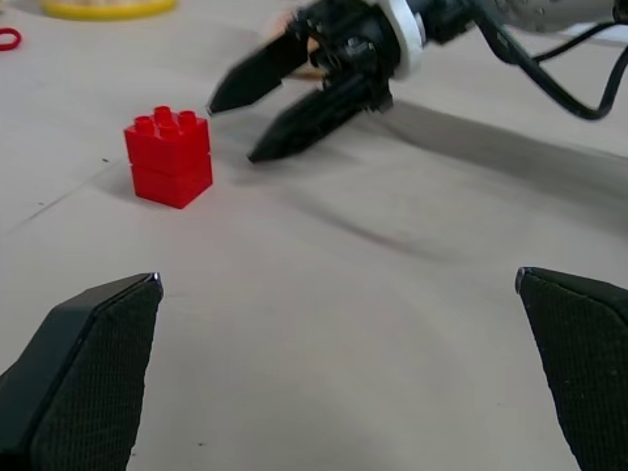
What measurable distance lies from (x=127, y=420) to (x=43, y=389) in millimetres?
23

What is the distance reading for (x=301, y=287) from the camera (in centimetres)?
22.6

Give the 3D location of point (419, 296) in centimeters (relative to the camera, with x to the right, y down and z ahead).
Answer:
(4.6, 2.7, 22.5)

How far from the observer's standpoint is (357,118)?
1.217 ft

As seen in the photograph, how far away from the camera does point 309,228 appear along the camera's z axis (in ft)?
0.86

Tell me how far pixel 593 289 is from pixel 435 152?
0.26 m

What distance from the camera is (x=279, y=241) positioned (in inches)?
9.97

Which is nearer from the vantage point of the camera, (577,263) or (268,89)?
(577,263)

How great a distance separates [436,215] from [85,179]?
0.20 meters

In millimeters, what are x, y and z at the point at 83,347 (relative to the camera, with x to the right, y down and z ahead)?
(-31, 15, 67)

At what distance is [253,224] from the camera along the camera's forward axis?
0.870 feet

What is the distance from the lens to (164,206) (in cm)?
27.4

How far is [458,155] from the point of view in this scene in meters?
0.34

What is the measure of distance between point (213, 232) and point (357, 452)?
0.14m

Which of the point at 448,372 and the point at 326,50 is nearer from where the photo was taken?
the point at 448,372

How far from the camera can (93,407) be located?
0.222ft

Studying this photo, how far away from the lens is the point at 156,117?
263mm

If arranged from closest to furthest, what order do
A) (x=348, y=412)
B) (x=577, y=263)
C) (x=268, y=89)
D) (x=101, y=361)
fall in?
(x=101, y=361)
(x=348, y=412)
(x=577, y=263)
(x=268, y=89)

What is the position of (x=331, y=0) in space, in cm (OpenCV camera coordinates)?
(1.0, -13.2, 29.5)

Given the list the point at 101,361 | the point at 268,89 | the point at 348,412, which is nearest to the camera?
the point at 101,361

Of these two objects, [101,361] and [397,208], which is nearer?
[101,361]

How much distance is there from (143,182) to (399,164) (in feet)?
0.50

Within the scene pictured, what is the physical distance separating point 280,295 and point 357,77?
0.14 metres
